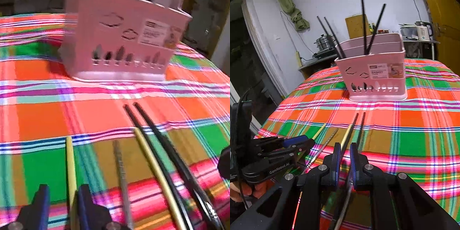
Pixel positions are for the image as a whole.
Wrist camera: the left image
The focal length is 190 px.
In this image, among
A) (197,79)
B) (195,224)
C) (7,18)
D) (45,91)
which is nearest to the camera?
(195,224)

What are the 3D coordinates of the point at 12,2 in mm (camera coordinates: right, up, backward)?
(-682, 892, -1112)

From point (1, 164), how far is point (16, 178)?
1.7 cm

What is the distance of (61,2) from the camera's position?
4.343ft

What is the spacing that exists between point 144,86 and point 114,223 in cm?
19.6

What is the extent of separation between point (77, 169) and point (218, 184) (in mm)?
142

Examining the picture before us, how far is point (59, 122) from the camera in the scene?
0.531 feet

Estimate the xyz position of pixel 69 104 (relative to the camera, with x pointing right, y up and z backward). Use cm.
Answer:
(-4.3, 1.0, -18.2)

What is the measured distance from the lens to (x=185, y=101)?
257 mm

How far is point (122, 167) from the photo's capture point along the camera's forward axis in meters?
0.147

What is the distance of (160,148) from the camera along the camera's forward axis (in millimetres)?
176

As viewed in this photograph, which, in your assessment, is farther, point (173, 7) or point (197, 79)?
point (197, 79)

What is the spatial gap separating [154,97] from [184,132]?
58 mm

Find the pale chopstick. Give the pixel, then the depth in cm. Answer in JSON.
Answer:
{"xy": [71, 164], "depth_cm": 13.4}

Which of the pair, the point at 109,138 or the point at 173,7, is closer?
the point at 109,138

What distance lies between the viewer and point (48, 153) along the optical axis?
137 millimetres

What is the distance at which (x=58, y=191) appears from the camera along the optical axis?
0.118m

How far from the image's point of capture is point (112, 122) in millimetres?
181
